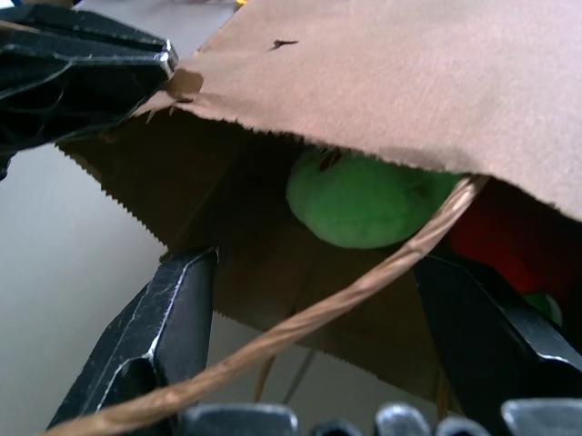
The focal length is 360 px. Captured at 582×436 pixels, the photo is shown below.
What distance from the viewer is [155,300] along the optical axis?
69mm

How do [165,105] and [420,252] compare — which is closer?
[420,252]

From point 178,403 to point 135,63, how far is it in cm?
8.4

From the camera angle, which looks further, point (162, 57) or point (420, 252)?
point (162, 57)

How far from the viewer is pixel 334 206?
15.9cm

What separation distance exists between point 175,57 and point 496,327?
10.2cm

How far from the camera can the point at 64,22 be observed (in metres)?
0.097

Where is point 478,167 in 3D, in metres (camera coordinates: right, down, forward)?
(0.035, -0.009, 0.066)

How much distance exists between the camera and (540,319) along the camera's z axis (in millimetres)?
64

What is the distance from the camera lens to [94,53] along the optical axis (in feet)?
0.307

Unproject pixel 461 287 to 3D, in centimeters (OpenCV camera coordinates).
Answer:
(3.7, 1.5, 7.6)

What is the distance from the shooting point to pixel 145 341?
6.1cm

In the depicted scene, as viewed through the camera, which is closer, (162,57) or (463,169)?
(463,169)

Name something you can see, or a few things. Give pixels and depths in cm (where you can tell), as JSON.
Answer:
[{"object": "paper bag", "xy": [409, 82]}, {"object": "string handle", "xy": [364, 286]}, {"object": "green plush toy", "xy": [364, 201], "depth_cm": 15.4}, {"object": "red plush toy", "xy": [509, 240]}]

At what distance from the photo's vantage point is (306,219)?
16.7 centimetres

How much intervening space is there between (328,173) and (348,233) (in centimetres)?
2.8

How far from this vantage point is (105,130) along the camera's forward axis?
10.8cm

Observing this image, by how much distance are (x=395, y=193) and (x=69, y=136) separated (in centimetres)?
11.9
